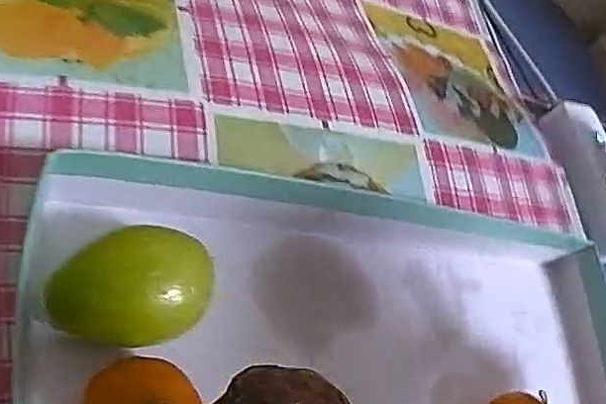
Give me a length estimate for the green fruit at pixel (x=137, y=285). Measure in millimeters. Roughly is fine.
=> 51 mm
width of the green fruit at pixel (x=137, y=285)? Measure in millimeters. Roughly is fine.
=> 36 mm
The green fruit at pixel (x=137, y=285) — depth? Measure in millimeters. Roughly is fine.
=> 173 mm
